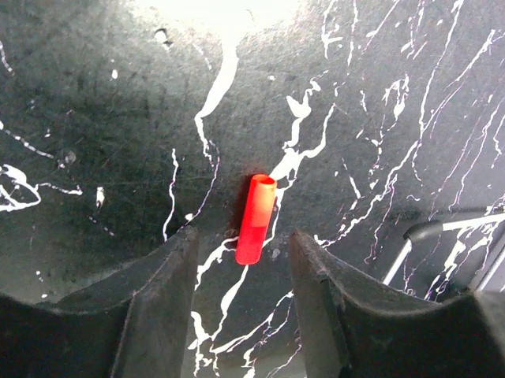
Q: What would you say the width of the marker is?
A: 0.4 in.
